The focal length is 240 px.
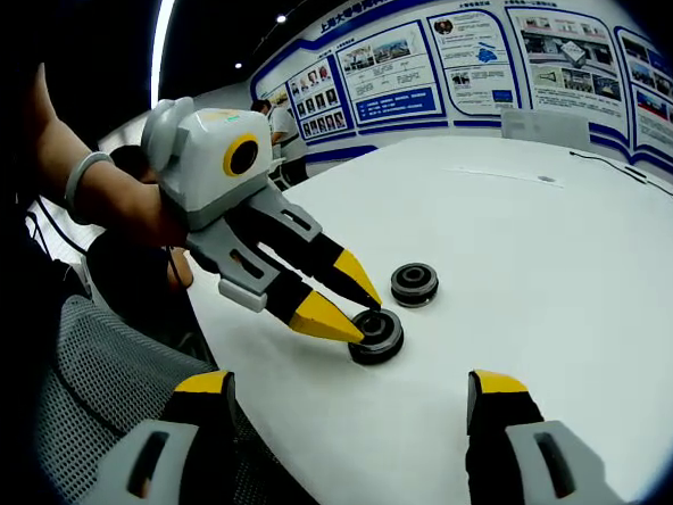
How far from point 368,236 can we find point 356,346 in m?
0.197

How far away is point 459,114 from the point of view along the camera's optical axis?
5.647ft

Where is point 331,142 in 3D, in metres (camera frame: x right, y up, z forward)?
(-0.086, 1.516, 3.089)

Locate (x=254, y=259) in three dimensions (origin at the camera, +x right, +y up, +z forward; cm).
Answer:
(-5.2, -0.4, 14.5)

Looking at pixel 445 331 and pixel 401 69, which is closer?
pixel 445 331

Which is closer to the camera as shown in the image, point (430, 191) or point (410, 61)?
point (430, 191)

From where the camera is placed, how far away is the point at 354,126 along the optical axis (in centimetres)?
266.1

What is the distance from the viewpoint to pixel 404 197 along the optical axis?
0.425 m

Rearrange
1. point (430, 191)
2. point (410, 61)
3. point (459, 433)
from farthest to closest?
point (410, 61), point (430, 191), point (459, 433)

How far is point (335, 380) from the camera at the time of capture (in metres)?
0.160

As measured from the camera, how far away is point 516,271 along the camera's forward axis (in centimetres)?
19.1

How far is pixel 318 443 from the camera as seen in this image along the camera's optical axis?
11.9 centimetres

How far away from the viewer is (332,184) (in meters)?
0.646

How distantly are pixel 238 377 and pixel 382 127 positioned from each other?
9.037ft

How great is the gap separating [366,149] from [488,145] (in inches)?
88.45

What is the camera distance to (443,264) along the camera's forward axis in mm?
236

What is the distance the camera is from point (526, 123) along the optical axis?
66.8 centimetres

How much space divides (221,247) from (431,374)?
16.2cm

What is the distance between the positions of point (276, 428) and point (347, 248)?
0.235m

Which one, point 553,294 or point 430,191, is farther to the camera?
point 430,191

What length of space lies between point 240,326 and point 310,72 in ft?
11.138

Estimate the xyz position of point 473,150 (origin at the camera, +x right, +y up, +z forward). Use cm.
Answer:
(43.5, 33.5, 63.7)

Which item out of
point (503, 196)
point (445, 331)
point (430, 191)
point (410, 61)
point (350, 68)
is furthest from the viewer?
point (350, 68)
